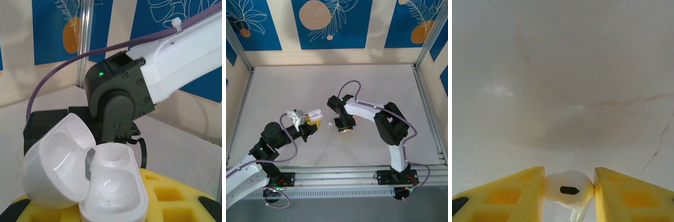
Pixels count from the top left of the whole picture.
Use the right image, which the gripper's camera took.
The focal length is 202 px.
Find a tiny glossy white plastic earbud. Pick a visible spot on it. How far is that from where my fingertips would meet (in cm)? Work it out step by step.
Where the fingertips would meet: pixel (570, 176), depth: about 9.4 cm
Tiny glossy white plastic earbud: pixel (567, 188), depth: about 8.4 cm
Ahead = object depth - fingertip depth = 8.4 - 9.4 = -1.0 cm
Right of the fingertips: about -0.1 cm
Down from the fingertips: about 0.1 cm
Distance = sqrt(ahead^2 + right^2 + down^2) = sqrt((-1.0)^2 + (-0.1)^2 + 0.1^2) = 1.0 cm
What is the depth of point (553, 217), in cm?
13.4
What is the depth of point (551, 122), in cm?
9.4
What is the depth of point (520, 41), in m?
0.075
